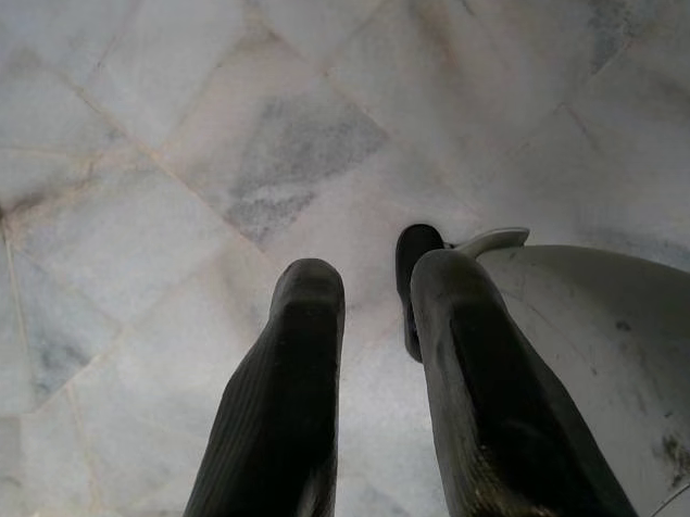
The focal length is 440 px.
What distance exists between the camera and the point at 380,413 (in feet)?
2.191

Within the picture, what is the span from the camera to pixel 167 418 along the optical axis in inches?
27.39

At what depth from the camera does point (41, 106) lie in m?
0.669

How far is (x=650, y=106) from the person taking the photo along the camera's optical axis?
24.56 inches

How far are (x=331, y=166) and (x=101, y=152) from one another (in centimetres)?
35.2

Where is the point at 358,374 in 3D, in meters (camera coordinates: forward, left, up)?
(0.667, -0.020, -0.174)

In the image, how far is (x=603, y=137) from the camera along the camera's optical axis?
24.69 inches

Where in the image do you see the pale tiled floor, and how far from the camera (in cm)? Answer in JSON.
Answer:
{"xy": [214, 161], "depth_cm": 65.9}

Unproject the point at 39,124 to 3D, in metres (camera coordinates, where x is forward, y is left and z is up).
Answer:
(0.670, 0.465, 0.204)

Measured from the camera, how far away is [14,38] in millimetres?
665

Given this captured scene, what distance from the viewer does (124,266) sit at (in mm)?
679

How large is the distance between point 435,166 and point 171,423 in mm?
567

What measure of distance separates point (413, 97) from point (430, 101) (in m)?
0.026

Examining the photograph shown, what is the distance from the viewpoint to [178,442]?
0.698 m

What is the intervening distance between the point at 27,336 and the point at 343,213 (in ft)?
1.759
